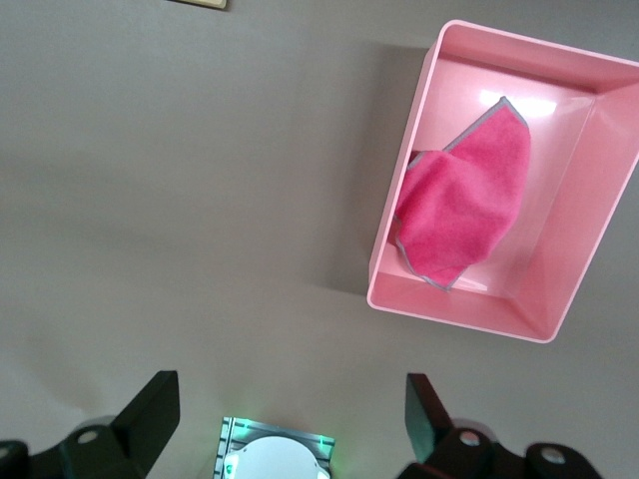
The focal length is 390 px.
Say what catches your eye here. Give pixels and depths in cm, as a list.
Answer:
- cloth (464,210): 48.8 cm
- bin (454,311): 50.0 cm

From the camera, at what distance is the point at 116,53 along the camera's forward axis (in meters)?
0.481

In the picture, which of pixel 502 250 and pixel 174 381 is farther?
pixel 502 250

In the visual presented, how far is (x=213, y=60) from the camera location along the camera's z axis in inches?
18.89

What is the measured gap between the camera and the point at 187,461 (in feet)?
2.240

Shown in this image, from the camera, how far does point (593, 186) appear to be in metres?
0.459

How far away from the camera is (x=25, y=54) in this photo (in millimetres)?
484

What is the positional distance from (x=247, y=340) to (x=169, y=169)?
0.280 meters

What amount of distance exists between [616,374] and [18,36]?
3.165 ft

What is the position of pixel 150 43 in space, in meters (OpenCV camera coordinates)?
(-0.213, -0.246, 0.476)

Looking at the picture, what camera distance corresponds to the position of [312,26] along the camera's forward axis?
46.5cm

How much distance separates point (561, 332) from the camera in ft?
1.901

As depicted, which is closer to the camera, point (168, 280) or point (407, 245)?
point (407, 245)

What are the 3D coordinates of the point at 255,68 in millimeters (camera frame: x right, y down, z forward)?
(-84, -216, 481)

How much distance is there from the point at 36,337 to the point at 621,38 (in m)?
0.919

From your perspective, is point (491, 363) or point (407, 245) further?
point (491, 363)

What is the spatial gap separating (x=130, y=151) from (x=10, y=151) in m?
0.167

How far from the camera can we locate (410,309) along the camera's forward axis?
1.577 ft
